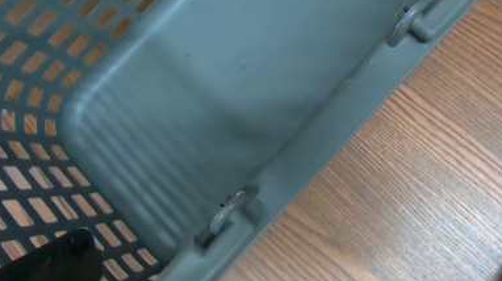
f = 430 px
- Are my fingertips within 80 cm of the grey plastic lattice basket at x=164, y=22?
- Yes
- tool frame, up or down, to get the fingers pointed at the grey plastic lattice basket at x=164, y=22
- Down
